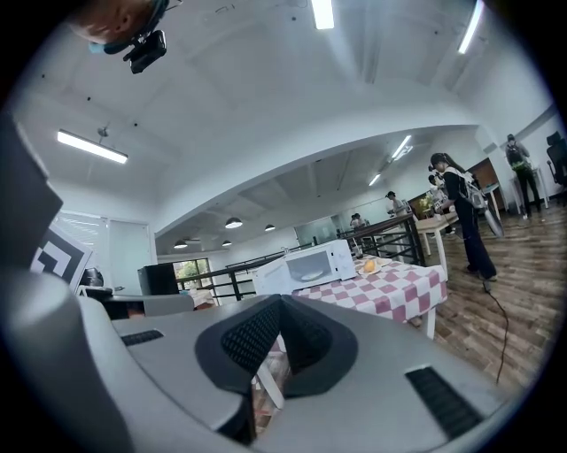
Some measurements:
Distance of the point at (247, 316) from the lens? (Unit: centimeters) It's 6.9 centimeters away.
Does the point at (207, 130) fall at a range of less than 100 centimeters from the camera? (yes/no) No.
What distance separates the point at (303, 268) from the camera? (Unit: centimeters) About 90.7 centimeters from the camera.
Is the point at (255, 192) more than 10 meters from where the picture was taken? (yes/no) No.
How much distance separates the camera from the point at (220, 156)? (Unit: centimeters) It's about 203.2 centimeters away.
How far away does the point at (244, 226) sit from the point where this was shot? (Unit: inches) The camera is 228.8 inches from the point at (244, 226).
